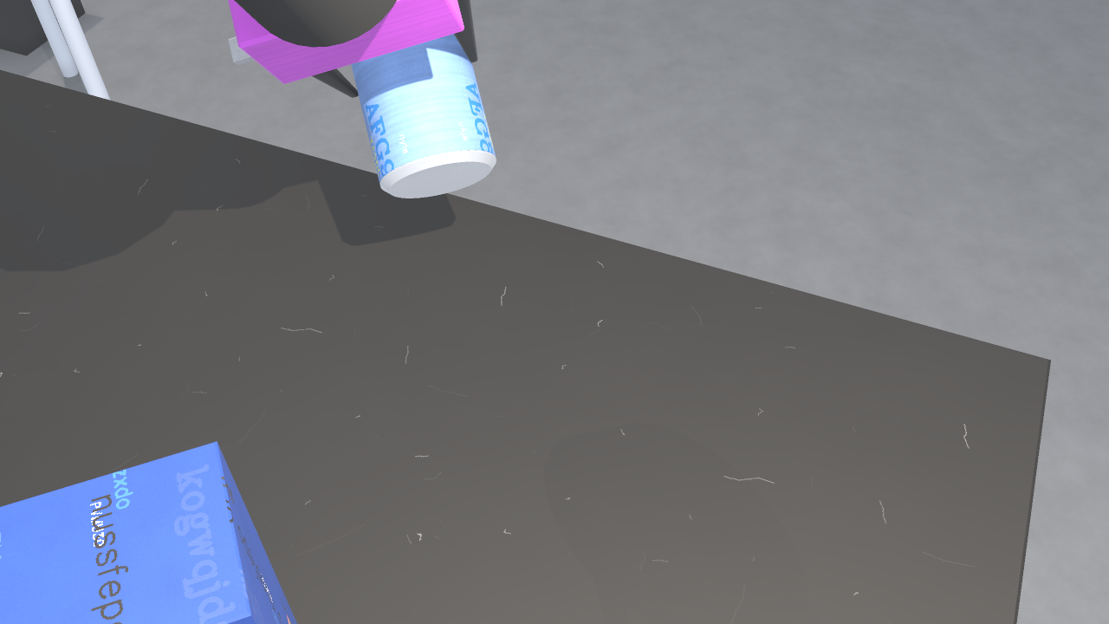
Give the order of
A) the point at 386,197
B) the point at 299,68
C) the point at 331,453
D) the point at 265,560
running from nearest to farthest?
the point at 265,560, the point at 299,68, the point at 331,453, the point at 386,197

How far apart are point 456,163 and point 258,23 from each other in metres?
0.141

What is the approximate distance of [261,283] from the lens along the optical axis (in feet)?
2.214

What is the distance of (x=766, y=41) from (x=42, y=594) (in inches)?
74.61

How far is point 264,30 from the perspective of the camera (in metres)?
0.427

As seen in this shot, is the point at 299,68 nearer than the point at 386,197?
Yes

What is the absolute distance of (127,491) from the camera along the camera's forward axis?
0.335m

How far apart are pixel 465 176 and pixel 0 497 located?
31.3cm

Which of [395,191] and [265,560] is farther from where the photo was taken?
[395,191]

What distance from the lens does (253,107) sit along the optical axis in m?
1.886

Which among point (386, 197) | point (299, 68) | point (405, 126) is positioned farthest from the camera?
point (386, 197)

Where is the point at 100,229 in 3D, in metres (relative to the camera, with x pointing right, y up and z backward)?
(-0.319, 0.058, -0.715)

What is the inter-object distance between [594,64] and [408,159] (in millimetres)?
1488

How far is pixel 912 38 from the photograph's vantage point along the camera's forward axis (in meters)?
2.005

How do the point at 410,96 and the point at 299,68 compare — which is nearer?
the point at 299,68

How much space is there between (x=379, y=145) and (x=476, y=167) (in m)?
0.054

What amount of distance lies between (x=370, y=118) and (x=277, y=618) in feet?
0.920

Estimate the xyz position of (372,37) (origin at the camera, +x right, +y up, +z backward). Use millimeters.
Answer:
(-81, 121, -451)

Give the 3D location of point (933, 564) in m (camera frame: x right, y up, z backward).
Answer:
(0.196, -0.131, -0.527)

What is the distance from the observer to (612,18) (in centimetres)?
207.3

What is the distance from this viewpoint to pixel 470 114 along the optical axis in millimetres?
549

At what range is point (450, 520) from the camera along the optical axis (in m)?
0.549

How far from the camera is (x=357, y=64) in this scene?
21.91 inches
